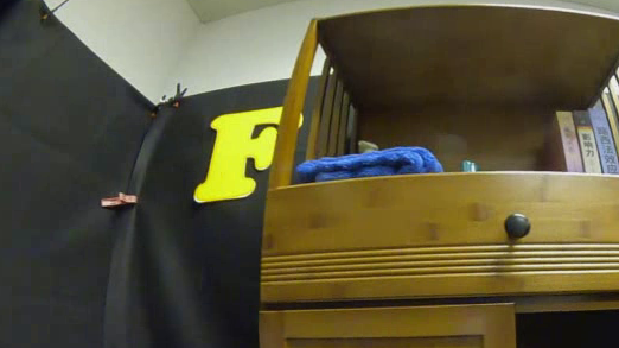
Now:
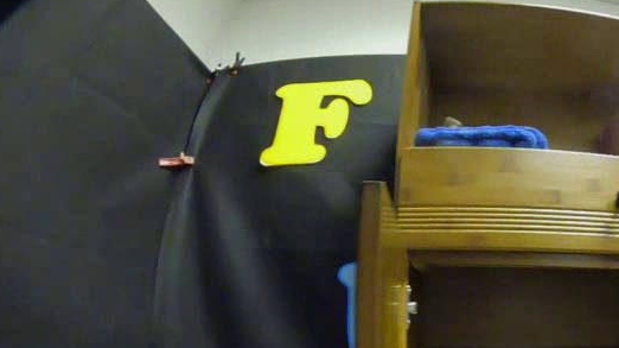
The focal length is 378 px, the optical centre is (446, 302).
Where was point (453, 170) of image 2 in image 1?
[319, 210]
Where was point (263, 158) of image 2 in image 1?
[197, 195]
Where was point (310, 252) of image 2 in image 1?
[241, 289]
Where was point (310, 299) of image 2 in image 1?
[244, 336]
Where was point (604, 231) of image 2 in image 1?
[494, 268]
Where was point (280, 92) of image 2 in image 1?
[215, 123]
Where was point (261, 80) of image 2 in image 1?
[199, 111]
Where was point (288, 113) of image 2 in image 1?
[221, 145]
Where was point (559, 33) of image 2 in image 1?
[477, 35]
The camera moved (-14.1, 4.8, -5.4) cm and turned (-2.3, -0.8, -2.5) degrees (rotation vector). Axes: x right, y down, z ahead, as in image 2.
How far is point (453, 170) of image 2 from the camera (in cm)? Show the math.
Same point in image 1: (319, 210)
Lens distortion: too large to triangulate
Depth by eye ≈ 44.9 cm
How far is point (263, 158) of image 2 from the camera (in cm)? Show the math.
Same point in image 1: (197, 195)
Lens distortion: too large to triangulate
Depth by eye ≈ 85.0 cm
